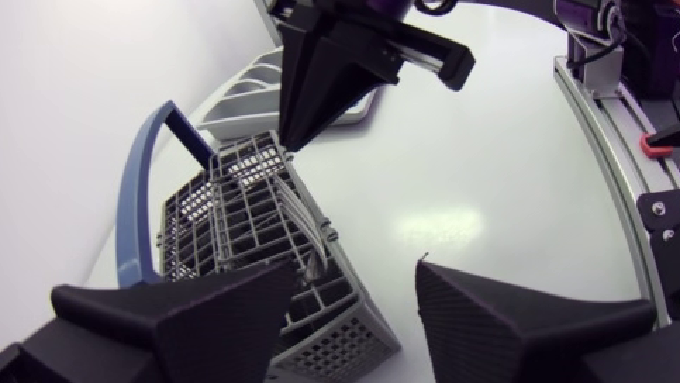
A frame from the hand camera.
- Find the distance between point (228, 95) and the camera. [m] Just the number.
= 0.651
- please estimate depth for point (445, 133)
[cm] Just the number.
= 39.7
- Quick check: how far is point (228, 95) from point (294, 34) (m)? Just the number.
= 0.531
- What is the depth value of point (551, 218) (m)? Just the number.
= 0.263
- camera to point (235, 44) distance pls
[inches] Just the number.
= 41.9
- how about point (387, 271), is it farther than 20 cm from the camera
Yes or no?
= yes
